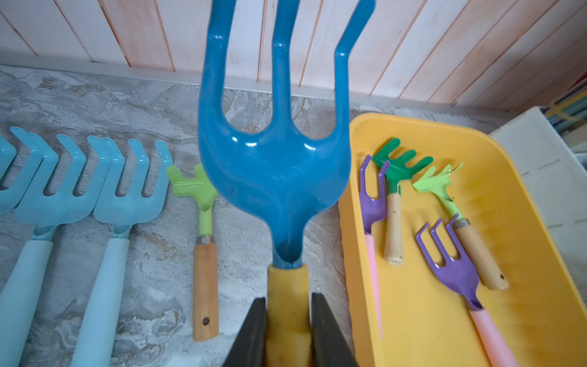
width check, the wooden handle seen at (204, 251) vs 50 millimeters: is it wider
no
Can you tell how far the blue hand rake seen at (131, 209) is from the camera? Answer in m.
approximately 0.220 meters
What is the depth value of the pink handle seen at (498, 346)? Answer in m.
approximately 0.223 meters
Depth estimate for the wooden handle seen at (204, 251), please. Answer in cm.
approximately 20.7 centimeters
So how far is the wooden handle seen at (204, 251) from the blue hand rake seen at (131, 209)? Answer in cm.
approximately 9.3 centimeters
